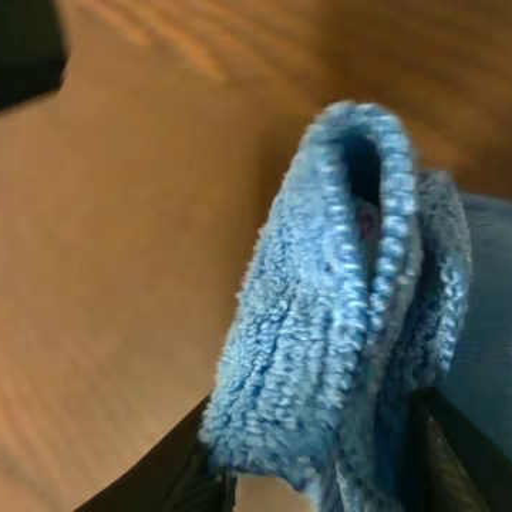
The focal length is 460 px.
Is the cloth seen at (344, 332) less than 0.43 inches from the gripper's fingertips? Write 1 for yes and 0 for no.
0
